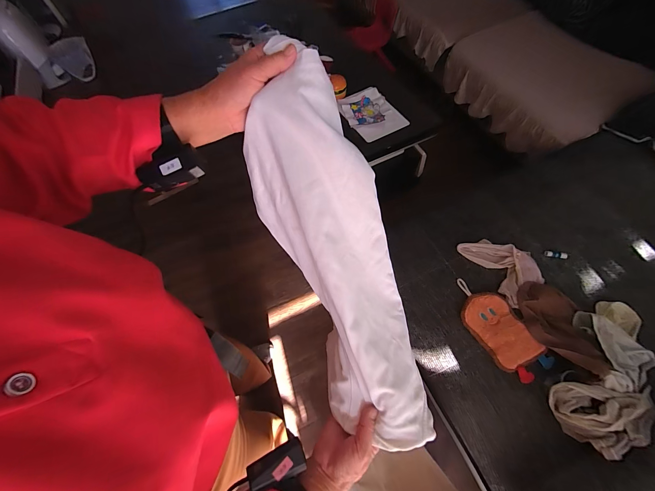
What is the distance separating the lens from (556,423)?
0.674 meters

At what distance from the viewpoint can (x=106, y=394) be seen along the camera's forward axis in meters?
0.184

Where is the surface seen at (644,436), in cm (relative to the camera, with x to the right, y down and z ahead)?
(66.0, 39.9, 59.7)

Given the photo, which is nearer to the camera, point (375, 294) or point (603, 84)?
point (375, 294)

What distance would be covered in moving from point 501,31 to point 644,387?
1662mm

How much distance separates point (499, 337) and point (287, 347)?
2.582 ft

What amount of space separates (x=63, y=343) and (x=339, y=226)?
287mm

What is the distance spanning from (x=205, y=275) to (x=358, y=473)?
117.7 cm

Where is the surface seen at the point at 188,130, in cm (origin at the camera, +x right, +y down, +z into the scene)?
(-16.2, -13.5, 33.6)

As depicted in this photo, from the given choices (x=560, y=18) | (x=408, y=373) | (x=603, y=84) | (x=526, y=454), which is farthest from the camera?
(x=560, y=18)

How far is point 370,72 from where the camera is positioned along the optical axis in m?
1.784

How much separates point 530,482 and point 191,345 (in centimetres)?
78.0

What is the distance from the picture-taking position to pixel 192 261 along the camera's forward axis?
4.519 ft

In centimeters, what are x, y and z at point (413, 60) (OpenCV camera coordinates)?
(53.3, -115.3, 178.3)

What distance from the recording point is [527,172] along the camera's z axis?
1058mm

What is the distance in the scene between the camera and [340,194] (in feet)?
1.215

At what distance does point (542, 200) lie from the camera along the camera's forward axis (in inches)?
38.34

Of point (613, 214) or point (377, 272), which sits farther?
point (613, 214)

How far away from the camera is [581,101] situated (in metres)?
1.210

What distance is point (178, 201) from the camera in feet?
5.208

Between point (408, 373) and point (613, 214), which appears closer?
point (408, 373)

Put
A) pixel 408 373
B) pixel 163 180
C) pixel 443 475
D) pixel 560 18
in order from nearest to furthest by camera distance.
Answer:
pixel 163 180, pixel 408 373, pixel 443 475, pixel 560 18

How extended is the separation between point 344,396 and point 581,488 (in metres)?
0.577
